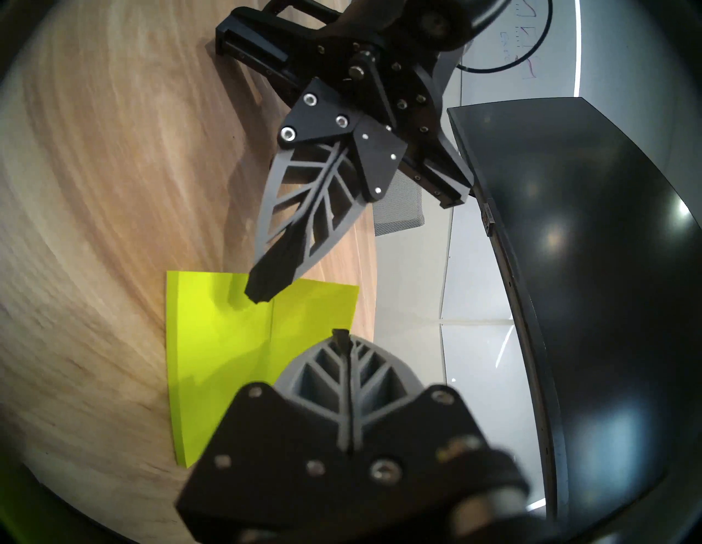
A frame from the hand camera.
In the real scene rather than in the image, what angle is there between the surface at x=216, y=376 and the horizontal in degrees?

14

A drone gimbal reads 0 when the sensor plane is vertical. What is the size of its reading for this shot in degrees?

11

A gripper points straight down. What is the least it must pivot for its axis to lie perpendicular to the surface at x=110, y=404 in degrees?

0

